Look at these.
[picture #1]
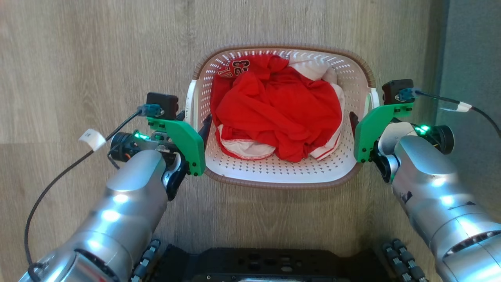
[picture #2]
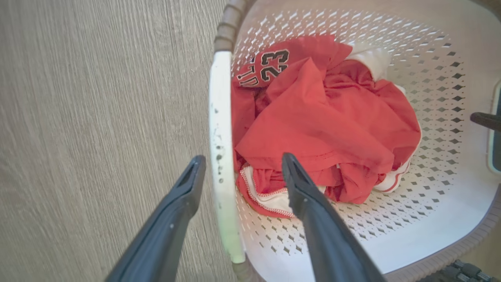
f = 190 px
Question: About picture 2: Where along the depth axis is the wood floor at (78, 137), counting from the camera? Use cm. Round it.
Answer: 22 centimeters

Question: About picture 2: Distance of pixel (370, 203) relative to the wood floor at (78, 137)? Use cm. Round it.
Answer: 37 centimeters

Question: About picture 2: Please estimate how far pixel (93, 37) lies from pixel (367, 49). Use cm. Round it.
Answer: 33 centimeters

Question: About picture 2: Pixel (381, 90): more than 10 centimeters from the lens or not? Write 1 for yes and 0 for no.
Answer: 1

